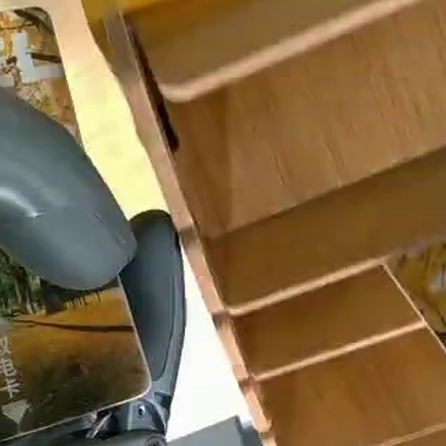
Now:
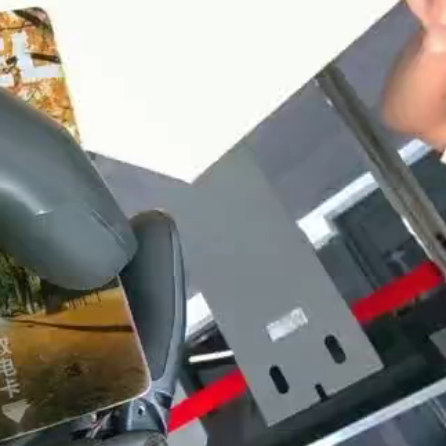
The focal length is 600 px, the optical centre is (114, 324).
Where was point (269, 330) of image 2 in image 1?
out of view
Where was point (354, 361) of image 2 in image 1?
out of view
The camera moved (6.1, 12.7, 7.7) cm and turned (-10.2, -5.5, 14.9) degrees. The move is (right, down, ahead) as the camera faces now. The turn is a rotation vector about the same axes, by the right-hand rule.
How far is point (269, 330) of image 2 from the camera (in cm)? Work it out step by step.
Same point in image 1: out of view, so can't triangulate
Depth by eye ≈ 101.6 cm
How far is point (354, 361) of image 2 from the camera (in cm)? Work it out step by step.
Same point in image 1: out of view, so can't triangulate
Depth by eye ≈ 93.6 cm
